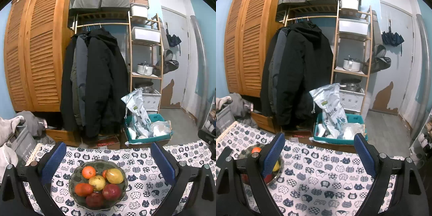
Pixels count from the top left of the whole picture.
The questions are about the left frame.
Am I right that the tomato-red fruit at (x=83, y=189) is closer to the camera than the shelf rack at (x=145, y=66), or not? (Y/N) Y
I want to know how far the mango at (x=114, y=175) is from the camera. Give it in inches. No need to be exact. 13
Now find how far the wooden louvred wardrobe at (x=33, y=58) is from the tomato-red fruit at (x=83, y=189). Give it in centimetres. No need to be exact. 90
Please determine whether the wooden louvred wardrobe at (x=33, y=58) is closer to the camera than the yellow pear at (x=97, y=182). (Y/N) N
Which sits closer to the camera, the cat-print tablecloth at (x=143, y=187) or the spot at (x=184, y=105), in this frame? cat-print tablecloth at (x=143, y=187)
